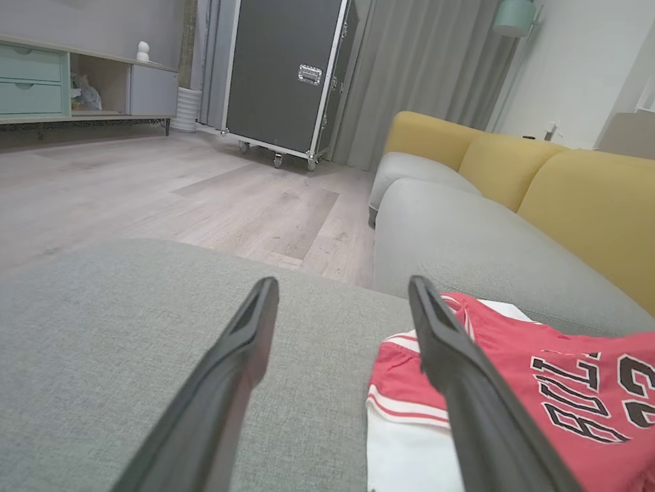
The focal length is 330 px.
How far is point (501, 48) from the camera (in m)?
3.05
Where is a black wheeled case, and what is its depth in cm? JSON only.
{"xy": [286, 68], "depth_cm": 226.8}
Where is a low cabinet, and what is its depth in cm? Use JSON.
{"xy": [6, 75], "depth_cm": 132.7}
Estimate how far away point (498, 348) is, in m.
0.35
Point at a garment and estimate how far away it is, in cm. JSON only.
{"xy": [518, 335], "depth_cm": 37.3}
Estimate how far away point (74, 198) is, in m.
1.23
